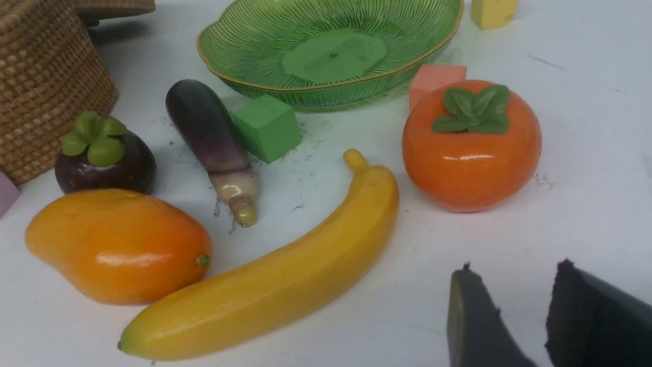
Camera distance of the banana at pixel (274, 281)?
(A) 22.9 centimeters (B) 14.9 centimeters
(A) 22.9 centimeters

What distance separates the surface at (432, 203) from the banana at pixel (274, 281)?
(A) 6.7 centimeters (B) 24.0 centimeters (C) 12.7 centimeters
(C) 12.7 centimeters

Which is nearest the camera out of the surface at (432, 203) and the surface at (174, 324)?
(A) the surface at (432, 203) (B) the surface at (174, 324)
(B) the surface at (174, 324)

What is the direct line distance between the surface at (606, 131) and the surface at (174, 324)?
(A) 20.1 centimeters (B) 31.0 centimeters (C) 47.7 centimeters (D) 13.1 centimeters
(B) 31.0 centimeters

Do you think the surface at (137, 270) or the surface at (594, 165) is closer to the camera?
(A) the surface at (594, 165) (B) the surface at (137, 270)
(B) the surface at (137, 270)

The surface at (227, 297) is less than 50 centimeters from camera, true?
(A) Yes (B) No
(A) Yes

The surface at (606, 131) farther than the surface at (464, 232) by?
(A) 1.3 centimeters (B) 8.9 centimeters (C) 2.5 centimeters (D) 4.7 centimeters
(D) 4.7 centimeters

